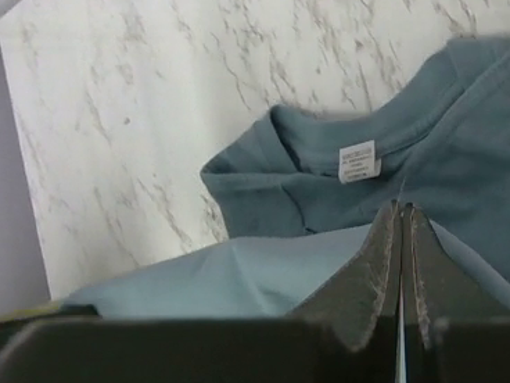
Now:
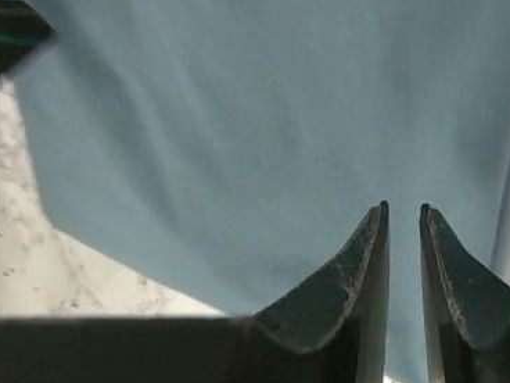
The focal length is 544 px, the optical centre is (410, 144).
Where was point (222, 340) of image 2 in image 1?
on the gripper
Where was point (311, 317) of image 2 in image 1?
on the gripper
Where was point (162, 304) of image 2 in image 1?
out of view
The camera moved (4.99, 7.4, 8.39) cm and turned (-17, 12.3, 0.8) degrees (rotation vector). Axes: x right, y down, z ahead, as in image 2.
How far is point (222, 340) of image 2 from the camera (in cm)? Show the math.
In image 1: it moves with the camera, so can't triangulate
Estimated depth ≈ 3.4 cm
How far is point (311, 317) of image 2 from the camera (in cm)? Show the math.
In image 1: it moves with the camera, so can't triangulate
Estimated depth ≈ 7.8 cm
